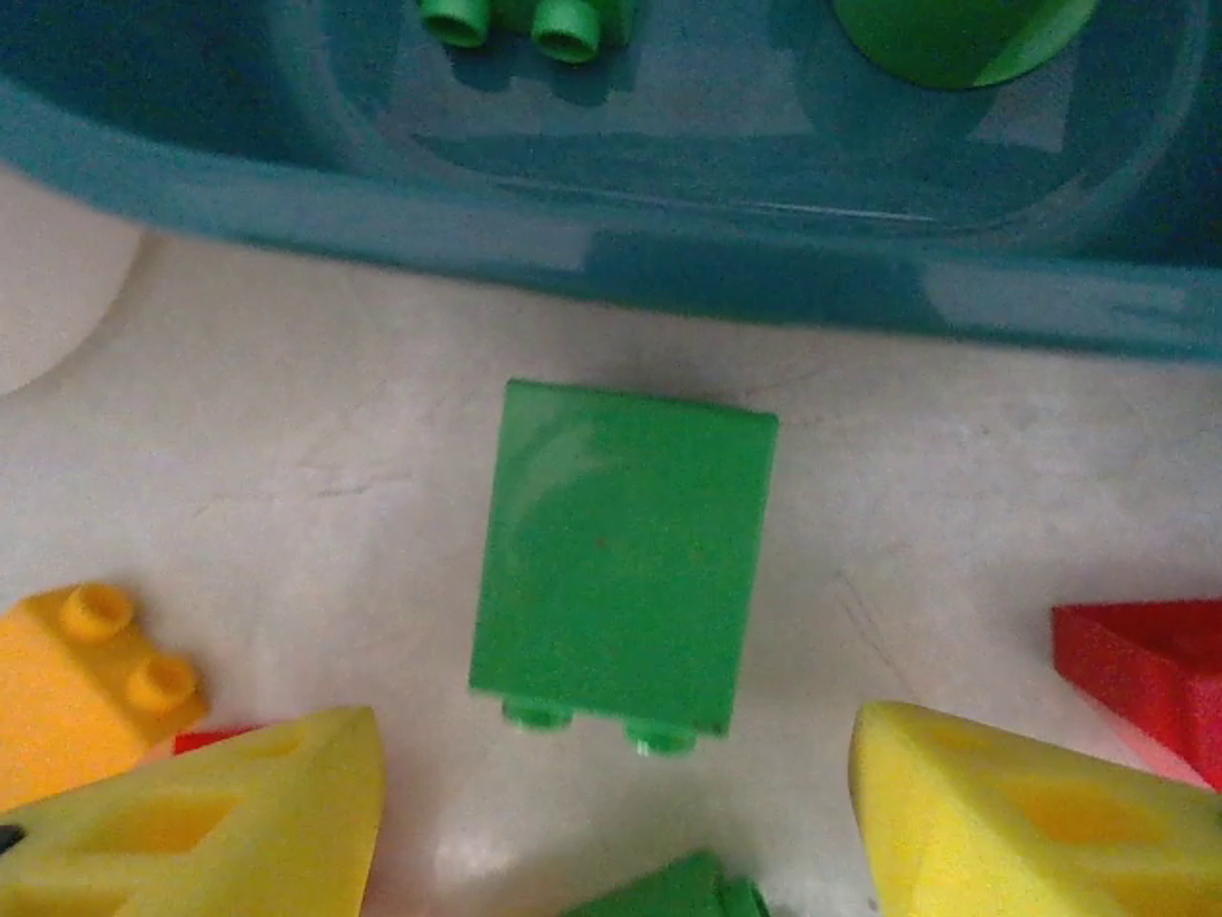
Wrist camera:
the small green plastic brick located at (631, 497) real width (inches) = 1.2
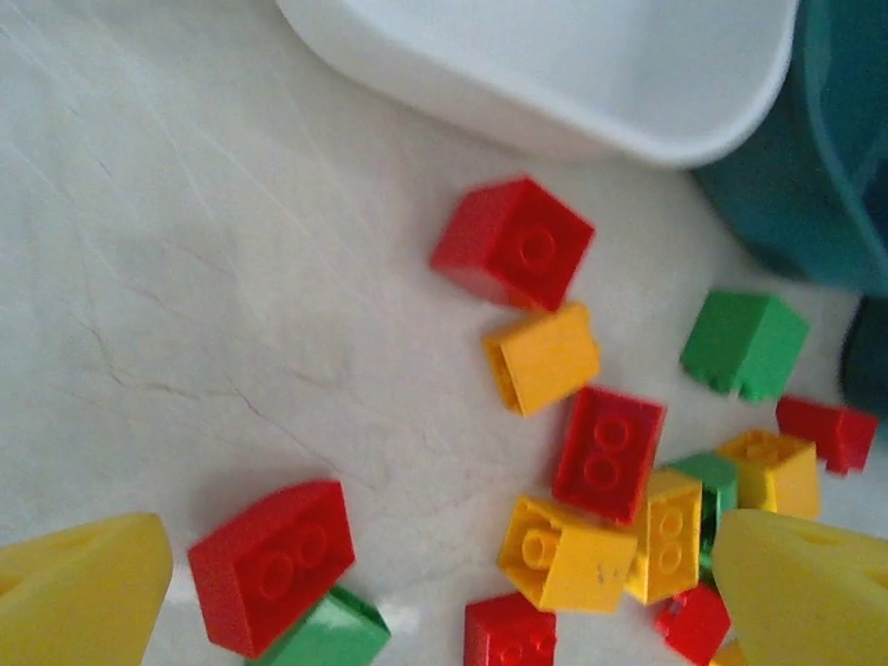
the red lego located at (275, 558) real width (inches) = 2.0
